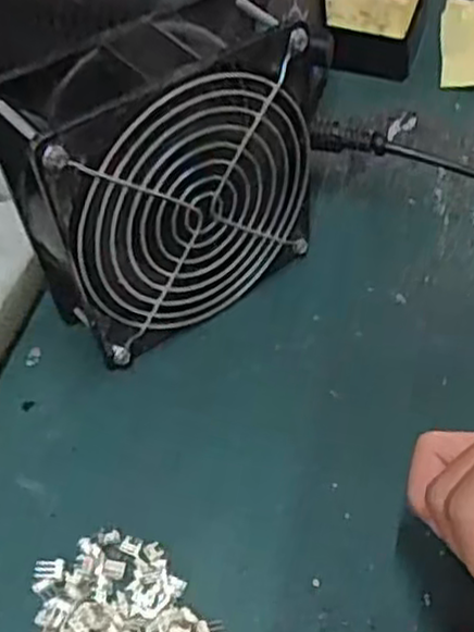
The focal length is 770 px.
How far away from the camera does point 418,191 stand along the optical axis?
42.4 cm

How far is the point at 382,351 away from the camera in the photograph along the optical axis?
355mm

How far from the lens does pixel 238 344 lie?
36.2 cm

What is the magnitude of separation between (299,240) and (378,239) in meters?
0.045

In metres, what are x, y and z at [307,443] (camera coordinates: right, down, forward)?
(0.030, 0.055, 0.327)

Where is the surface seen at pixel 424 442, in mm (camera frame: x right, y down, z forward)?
(65, 44, 258)

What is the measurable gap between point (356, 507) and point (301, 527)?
0.078 ft

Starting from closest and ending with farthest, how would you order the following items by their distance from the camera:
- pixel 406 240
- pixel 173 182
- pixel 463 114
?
pixel 173 182 → pixel 406 240 → pixel 463 114

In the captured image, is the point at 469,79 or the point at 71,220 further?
the point at 469,79

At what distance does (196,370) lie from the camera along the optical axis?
0.354m

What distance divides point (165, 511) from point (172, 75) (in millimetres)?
161

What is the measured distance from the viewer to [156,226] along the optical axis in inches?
12.57

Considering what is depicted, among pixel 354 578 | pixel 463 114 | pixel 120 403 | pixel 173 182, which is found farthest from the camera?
pixel 463 114

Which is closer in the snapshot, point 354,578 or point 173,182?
point 354,578

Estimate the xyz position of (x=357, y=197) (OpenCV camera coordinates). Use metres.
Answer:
(0.066, -0.062, 0.423)

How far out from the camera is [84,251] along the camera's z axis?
30.8 centimetres

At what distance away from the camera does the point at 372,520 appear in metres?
0.298

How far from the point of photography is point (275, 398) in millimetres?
344

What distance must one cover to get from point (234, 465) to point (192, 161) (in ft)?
0.402

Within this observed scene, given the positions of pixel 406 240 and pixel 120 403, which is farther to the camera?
pixel 406 240

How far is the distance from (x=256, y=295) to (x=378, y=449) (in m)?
0.101

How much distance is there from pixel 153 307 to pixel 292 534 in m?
0.115

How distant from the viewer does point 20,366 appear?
360mm
